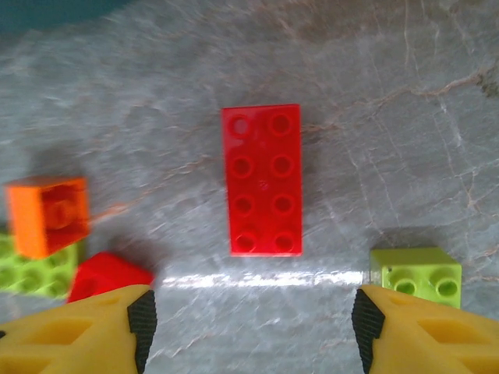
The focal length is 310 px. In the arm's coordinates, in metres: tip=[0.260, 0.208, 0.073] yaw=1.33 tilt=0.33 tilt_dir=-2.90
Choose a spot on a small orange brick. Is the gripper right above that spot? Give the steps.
Small orange brick: pixel (47, 206)
Going straight down, the gripper lands at: (267, 252)
Error right in the picture ≈ -0.096 m
Error up in the picture ≈ 0.019 m
Picture right, in the arm's axes = (cos(yaw), sin(yaw)) = (cos(1.33), sin(1.33)) = (0.238, 0.971)
Picture up, in the arm's axes = (-sin(yaw), cos(yaw)) = (-0.971, 0.238)
Move = error right × picture right + error up × picture up = -0.096 × (0.238, 0.971) + 0.019 × (-0.971, 0.238) = (-0.041, -0.089) m
New position = tip + move = (0.260, 0.208) + (-0.041, -0.089) = (0.219, 0.119) m
Length of the move = √((-0.041)² + (-0.089)²) = 0.098 m
Lined up (within 0.02 m)? 0.098 ≥ 0.02, so no
